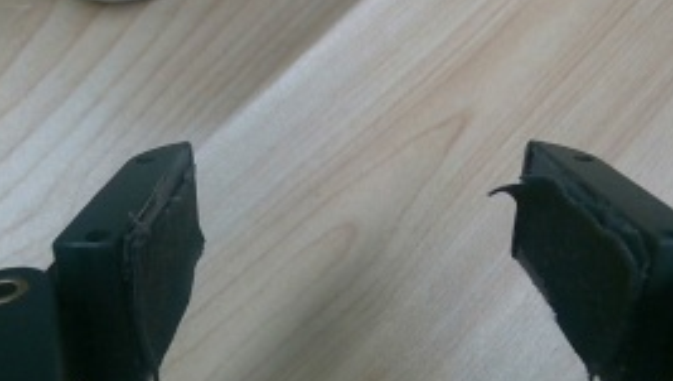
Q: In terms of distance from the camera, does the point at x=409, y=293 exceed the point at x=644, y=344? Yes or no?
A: yes
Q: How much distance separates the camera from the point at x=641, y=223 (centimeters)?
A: 8
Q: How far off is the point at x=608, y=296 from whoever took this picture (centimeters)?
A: 8
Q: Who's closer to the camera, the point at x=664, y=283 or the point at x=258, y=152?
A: point at x=664, y=283
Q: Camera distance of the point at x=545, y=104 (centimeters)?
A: 17
